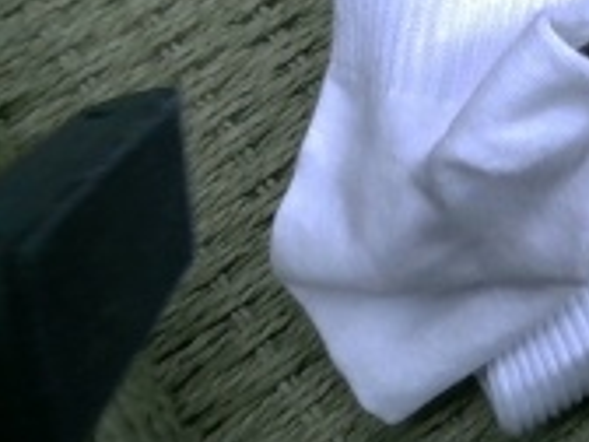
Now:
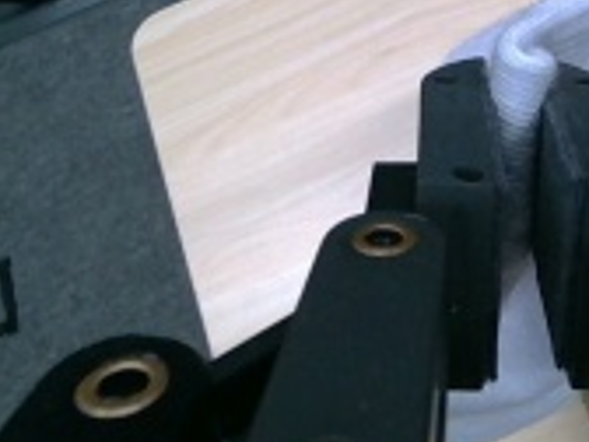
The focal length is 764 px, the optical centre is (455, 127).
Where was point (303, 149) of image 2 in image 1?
out of view
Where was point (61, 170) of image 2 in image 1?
out of view
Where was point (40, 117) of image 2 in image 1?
out of view
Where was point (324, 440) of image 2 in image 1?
on the gripper
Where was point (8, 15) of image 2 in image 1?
out of view
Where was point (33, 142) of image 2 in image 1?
out of view
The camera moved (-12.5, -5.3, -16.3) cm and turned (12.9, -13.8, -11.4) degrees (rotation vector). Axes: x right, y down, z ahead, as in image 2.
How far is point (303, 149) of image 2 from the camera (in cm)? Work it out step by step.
Same point in image 1: out of view, so can't triangulate
Depth ≈ 46.0 cm
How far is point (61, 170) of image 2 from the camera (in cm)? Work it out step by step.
Same point in image 1: out of view, so can't triangulate
Depth ≈ 120.0 cm
